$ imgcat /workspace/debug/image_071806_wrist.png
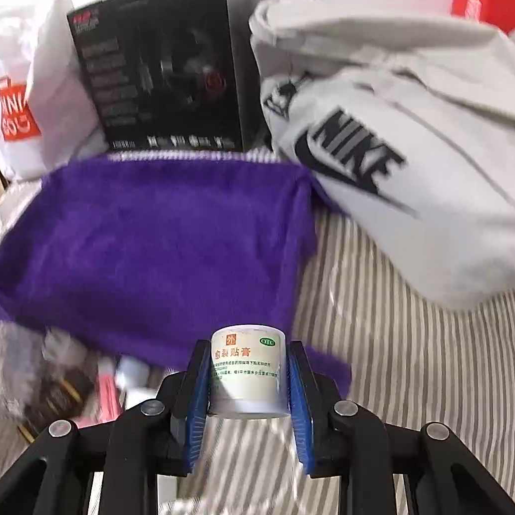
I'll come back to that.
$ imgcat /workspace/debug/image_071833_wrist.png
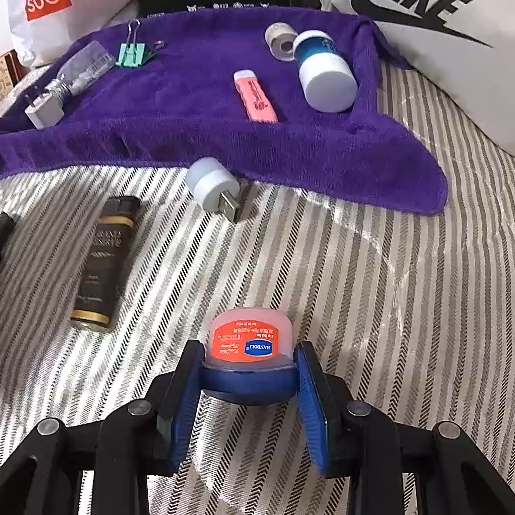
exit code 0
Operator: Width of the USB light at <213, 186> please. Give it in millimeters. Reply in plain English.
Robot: The breadth of the USB light at <213, 186> is about 22 mm.
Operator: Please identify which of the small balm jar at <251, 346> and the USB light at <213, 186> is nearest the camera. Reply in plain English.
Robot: For the small balm jar at <251, 346> versus the USB light at <213, 186>, closer to the camera is the small balm jar.
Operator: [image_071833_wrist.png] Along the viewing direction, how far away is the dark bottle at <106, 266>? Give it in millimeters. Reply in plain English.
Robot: The dark bottle at <106, 266> lies at roughly 146 mm from the camera.
